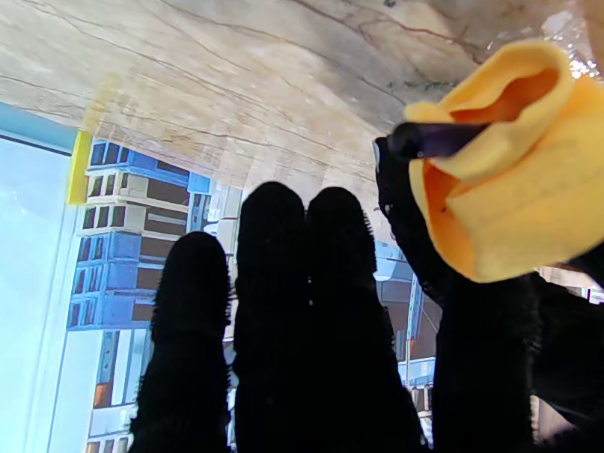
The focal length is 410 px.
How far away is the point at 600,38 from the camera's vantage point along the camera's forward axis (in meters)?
0.117

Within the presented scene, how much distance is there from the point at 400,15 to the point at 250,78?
9.2 cm

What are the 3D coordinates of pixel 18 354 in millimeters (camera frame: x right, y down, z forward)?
(-223, 102, 358)

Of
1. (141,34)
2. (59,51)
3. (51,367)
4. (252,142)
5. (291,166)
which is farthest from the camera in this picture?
(51,367)

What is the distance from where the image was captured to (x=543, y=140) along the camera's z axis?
7.0 cm

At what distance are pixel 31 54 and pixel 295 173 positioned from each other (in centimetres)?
18.8

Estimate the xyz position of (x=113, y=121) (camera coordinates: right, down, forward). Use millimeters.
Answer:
(-141, -80, 334)

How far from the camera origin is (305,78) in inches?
7.54

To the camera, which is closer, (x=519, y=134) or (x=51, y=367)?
(x=519, y=134)

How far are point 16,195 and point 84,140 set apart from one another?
72 mm

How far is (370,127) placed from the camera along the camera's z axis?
22.7 cm

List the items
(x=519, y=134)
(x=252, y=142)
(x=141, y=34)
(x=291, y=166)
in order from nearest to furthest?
(x=519, y=134)
(x=141, y=34)
(x=252, y=142)
(x=291, y=166)

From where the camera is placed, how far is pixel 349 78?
181mm

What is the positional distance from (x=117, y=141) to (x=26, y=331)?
0.173 m

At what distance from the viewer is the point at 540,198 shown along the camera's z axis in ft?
0.232

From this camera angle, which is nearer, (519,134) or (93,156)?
(519,134)

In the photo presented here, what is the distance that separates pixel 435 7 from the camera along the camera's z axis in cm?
12.4

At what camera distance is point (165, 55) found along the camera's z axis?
20.4 centimetres

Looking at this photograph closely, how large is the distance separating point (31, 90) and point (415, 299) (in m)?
0.668

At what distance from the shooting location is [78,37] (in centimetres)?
20.8

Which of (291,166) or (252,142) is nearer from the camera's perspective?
(252,142)

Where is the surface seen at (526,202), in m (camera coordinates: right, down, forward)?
(0.042, -0.005, 0.072)

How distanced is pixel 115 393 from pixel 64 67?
291mm
